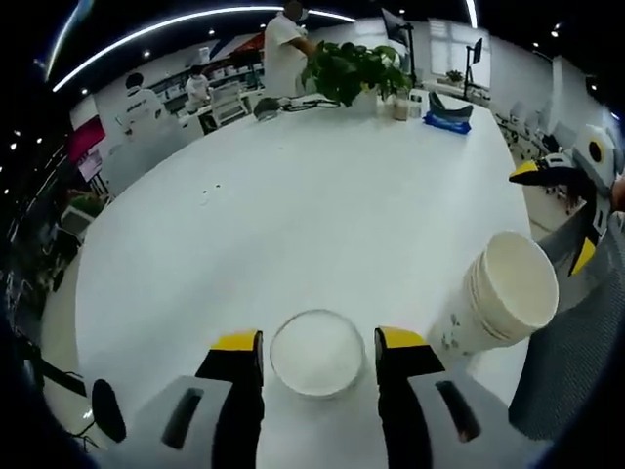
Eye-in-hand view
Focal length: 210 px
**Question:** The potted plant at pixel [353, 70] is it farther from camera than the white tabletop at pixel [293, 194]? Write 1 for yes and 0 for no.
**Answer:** 1

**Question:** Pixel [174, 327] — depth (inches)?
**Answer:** 7.6 in

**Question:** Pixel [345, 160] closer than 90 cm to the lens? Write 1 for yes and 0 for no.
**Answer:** 1

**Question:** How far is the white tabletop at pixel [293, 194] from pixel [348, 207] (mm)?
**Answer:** 99 mm

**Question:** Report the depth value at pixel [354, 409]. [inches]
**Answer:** 5.0 in

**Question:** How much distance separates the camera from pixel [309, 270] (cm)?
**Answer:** 23.7 cm

